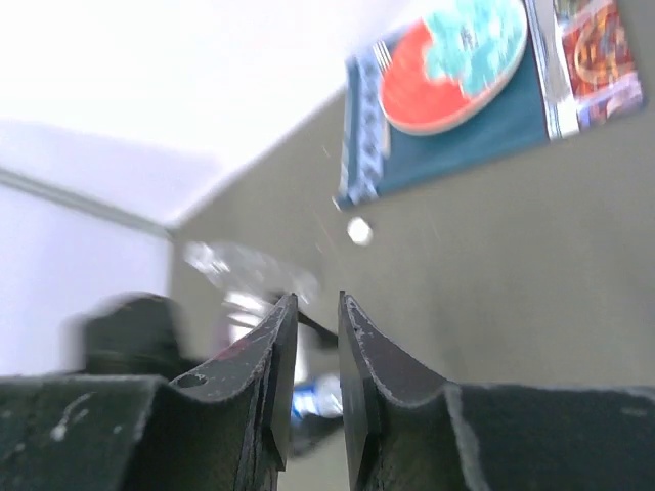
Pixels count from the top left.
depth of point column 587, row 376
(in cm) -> 35.7 cm
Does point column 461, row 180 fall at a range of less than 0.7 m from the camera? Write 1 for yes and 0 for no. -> 1
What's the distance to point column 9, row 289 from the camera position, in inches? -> 32.4 in
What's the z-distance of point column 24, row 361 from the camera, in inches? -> 31.2 in
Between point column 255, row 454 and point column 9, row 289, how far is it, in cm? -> 99.7 cm
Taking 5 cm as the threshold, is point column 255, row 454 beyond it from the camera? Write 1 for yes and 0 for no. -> 1
